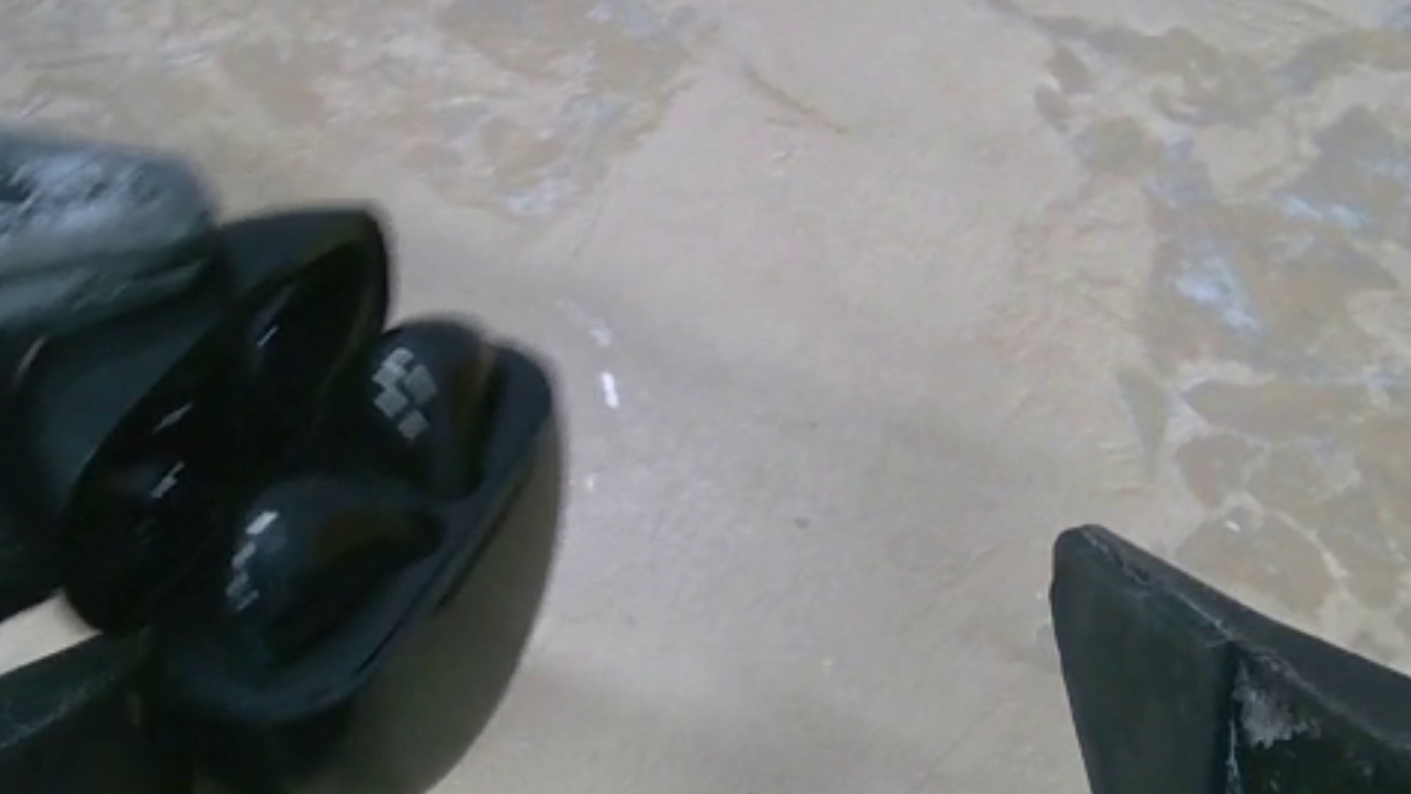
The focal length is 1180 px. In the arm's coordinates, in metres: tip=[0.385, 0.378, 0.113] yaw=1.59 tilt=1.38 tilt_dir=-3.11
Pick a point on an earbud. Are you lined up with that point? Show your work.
Earbud: pixel (432, 367)
Where the gripper would land, going straight down: (741, 730)
Error right in the picture: about -0.020 m
Error up in the picture: about -0.001 m
Picture right, in the arm's axes = (cos(yaw), sin(yaw)) = (cos(1.59), sin(1.59)) = (-0.019, 1.000)
Picture up, in the arm's axes = (-sin(yaw), cos(yaw)) = (-1.000, -0.019)
Move = error right * picture right + error up * picture up = -0.020 * (-0.019, 1.000) + (-0.001) * (-1.000, -0.019) = (0.001, -0.020) m
New position = tip + move = (0.385, 0.378) + (0.001, -0.020) = (0.386, 0.358) m
Length of the move = sqrt(0.001^2 + (-0.020)^2) = 0.02002 m
Lined up (within 0.02 m)? 0.02002 >= 0.02, so no
